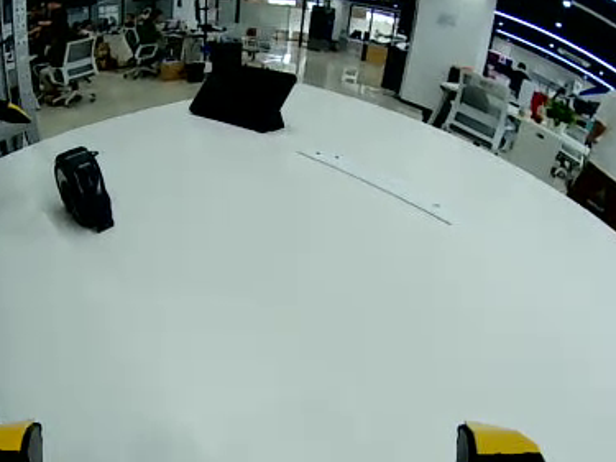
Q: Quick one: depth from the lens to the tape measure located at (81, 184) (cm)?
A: I'd estimate 33.7 centimeters.
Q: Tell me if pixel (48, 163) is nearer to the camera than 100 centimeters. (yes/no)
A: Yes.
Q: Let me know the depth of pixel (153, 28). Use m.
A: Approximately 4.193 meters.
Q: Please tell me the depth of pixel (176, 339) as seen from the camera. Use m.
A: Depth: 0.263 meters.
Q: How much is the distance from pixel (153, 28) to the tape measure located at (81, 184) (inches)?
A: About 206.1 inches, straight-line.
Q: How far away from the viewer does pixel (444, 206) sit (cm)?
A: 57.1 centimeters from the camera.
